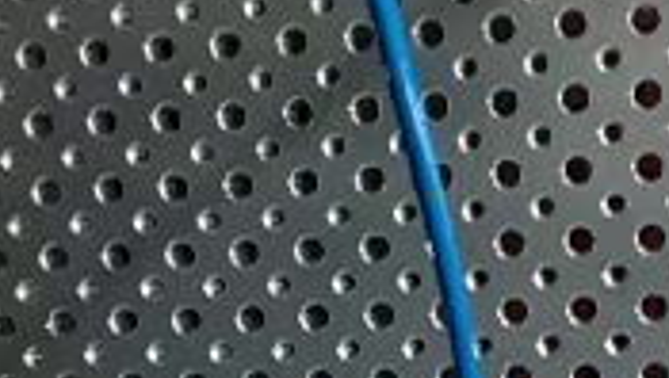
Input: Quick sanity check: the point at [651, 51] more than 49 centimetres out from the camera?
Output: No
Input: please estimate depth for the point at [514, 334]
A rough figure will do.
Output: 33 centimetres
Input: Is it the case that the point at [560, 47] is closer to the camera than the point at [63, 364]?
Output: Yes
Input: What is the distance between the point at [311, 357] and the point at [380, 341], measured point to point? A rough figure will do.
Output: 2 centimetres
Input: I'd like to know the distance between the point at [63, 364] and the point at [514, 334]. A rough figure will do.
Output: 14 centimetres
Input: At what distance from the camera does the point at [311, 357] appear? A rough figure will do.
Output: 35 centimetres
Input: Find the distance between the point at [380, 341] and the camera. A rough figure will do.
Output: 34 centimetres
